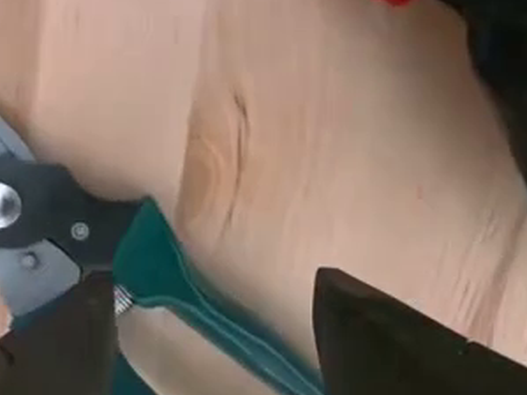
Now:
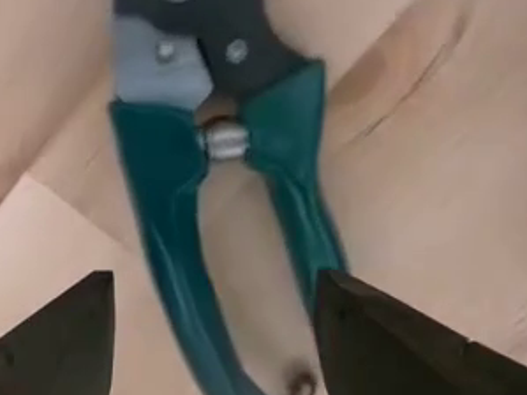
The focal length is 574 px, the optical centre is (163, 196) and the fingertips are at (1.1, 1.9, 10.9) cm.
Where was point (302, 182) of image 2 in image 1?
[194, 298]
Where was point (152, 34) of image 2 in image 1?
[11, 255]
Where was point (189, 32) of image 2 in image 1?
[37, 238]
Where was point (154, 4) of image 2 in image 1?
out of view
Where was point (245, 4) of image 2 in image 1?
[65, 195]
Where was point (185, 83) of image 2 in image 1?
[57, 273]
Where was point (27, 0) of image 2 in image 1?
out of view
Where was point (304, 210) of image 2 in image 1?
[212, 321]
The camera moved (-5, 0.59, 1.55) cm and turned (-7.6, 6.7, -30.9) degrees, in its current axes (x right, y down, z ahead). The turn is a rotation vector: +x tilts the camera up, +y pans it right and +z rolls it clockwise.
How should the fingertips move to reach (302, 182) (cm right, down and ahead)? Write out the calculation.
Same point in image 1: (194, 298)
Lens distortion: small
With the camera's turn undone = (194, 298) rotated by (7.6, -6.7, 30.9) degrees = (94, 208)
Disparity in x = 94 - 302 = -208 px
Pixels from centre = 94 - 163 = -69 px
Depth = (focal length · move right - pixels from centre · move ahead) / disparity = (574 · (-5) - (-69) · 1.55) / (-208) = (-2870 - (-106.95)) / (-208) = -2763.05 / (-208) = 13.3 cm
Right of the camera = (x - centre x) · depth / focal length = (302 - 163) · 13.3 / 574 = 3.2 cm
Down from the camera = (y - centre y) · depth / focal length = (182 - 196) · 13.3 / 574 = -0.3 cm
Offset = (right, down, depth) - fingertips = (3.2, -0.3, 13.3) - (1.1, 1.9, 10.9) = (2.1, -2.2, 2.4) cm
Between the fingers? no
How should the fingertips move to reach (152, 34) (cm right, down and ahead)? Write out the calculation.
Same point in image 1: (11, 255)
Lens distortion: small
With the camera's turn undone = (11, 255) rotated by (7.6, -6.7, 30.9) degrees = (-50, 75)
Disparity in x = -50 - 152 = -202 px
Pixels from centre = -50 - 163 = -213 px
Depth = (focal length · move right - pixels from centre · move ahead) / disparity = (574 · (-5) - (-213) · 1.55) / (-202) = (-2870 - (-330.15)) / (-202) = -2539.85 / (-202) = 12.6 cm
Right of the camera = (x - centre x) · depth / focal length = (152 - 163) · 12.6 / 574 = -0.2 cm
Down from the camera = (y - centre y) · depth / focal length = (34 - 196) · 12.6 / 574 = -3.6 cm
Offset = (right, down, depth) - fingertips = (-0.2, -3.6, 12.6) - (1.1, 1.9, 10.9) = (-1.3, -5.5, 1.7) cm
Between the fingers? no
